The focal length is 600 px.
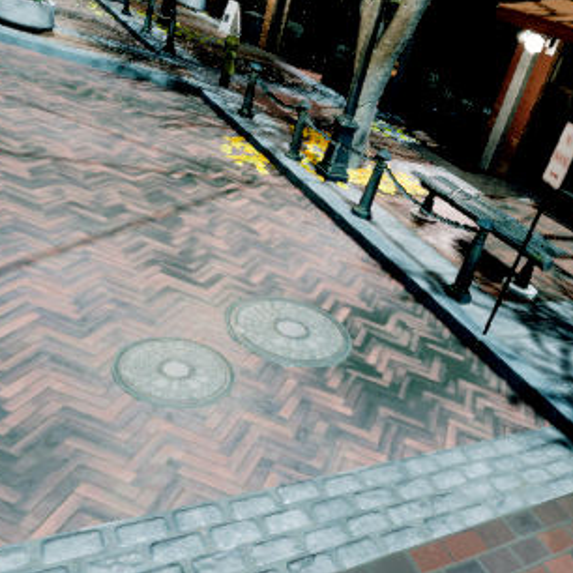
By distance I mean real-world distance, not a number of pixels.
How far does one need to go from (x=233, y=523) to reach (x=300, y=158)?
6.68 metres

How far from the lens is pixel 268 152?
9092mm

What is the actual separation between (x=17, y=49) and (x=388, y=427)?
9759 millimetres

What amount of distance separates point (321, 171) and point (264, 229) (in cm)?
222

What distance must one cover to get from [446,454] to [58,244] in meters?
3.54

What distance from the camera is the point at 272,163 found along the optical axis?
899 cm

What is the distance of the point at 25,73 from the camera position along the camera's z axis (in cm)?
972

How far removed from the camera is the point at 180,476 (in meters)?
3.34

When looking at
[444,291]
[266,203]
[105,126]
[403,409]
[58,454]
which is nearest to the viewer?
[58,454]

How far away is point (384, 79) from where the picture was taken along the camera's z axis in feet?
29.3

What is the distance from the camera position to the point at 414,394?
4.52 metres

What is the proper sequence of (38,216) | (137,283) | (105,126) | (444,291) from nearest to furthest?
(137,283)
(38,216)
(444,291)
(105,126)

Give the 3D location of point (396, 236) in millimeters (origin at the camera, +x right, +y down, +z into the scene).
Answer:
(1372, -598, 7205)

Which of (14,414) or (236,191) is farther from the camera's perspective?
(236,191)

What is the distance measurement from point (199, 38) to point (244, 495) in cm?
1636

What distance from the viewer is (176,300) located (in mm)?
4961

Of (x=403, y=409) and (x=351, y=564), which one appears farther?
(x=403, y=409)

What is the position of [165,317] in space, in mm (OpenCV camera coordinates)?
(-854, 240, 4701)

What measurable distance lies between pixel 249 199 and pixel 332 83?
10200mm

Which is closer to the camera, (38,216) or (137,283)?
(137,283)

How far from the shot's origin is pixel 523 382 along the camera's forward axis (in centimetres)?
483

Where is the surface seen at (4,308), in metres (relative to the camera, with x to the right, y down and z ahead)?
(-1.81, 0.15, 4.36)

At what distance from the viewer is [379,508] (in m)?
3.38
